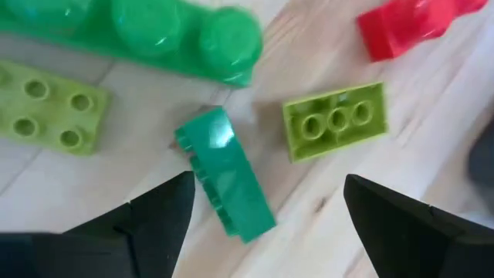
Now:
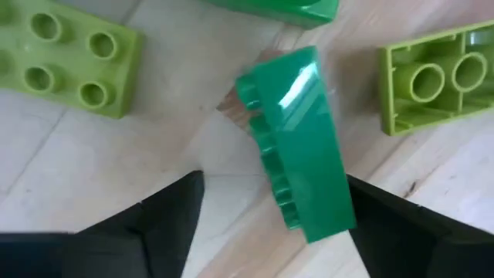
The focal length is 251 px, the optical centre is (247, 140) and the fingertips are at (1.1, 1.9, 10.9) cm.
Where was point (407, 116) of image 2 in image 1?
[305, 149]
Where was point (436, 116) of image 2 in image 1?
[321, 148]
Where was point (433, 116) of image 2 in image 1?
[319, 149]
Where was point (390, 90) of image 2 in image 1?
[288, 132]
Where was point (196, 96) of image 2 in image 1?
[152, 139]
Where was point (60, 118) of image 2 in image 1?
[34, 158]
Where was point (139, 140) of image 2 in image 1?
[104, 172]
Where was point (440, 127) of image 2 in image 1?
[333, 157]
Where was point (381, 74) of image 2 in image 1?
[283, 121]
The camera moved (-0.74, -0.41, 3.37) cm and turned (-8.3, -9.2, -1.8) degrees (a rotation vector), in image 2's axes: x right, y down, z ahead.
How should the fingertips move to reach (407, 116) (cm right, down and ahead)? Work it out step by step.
In image 1: (305, 149)
Lens distortion: small
With the camera's turn undone = (305, 149) rotated by (8.3, 9.2, 1.8) degrees = (350, 115)
Disparity in x = 350 - 407 = -57 px
Pixels from centre = 350 - 247 = 103 px
Depth = (focal length * move right - pixels from centre * move ahead) / disparity = (251 * (-0.74) - 103 * 3.37) / (-57) = (-185.74 - 347.11) / (-57) = -532.85 / (-57) = 9.3 cm
Right of the camera = (x - centre x) * depth / focal length = (407 - 247) * 9.3 / 251 = 5.9 cm
Down from the camera = (y - centre y) * depth / focal length = (116 - 140) * 9.3 / 251 = -0.9 cm
From the fingertips = (right, down, depth) - fingertips = (5.9, -0.9, 9.3) - (1.1, 1.9, 10.9) = (4.8, -2.8, -1.6) cm
Between the fingers? no
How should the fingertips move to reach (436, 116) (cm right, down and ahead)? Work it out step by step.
In image 1: (321, 148)
Lens distortion: small
With the camera's turn undone = (321, 148) rotated by (8.3, 9.2, 1.8) degrees = (368, 114)
Disparity in x = 368 - 436 = -68 px
Pixels from centre = 368 - 247 = 121 px
Depth = (focal length * move right - pixels from centre * move ahead) / disparity = (251 * (-0.74) - 121 * 3.37) / (-68) = (-185.74 - 407.77) / (-68) = -593.51 / (-68) = 8.7 cm
Right of the camera = (x - centre x) * depth / focal length = (436 - 247) * 8.7 / 251 = 6.6 cm
Down from the camera = (y - centre y) * depth / focal length = (116 - 140) * 8.7 / 251 = -0.8 cm
From the fingertips = (right, down, depth) - fingertips = (6.6, -0.8, 8.7) - (1.1, 1.9, 10.9) = (5.5, -2.7, -2.2) cm
Between the fingers? no
